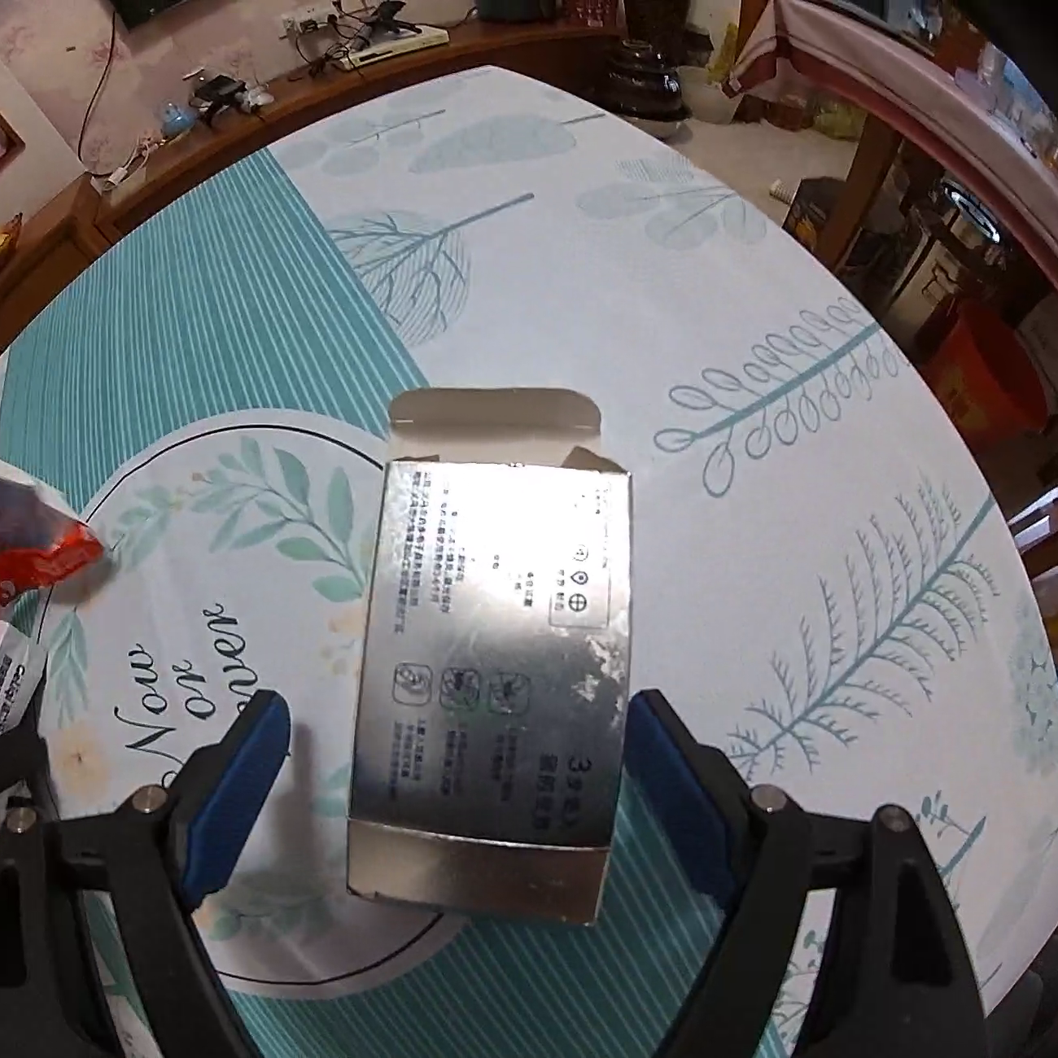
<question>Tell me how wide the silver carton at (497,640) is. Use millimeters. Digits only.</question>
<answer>59</answer>
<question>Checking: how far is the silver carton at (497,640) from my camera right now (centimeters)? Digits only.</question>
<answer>10.7</answer>
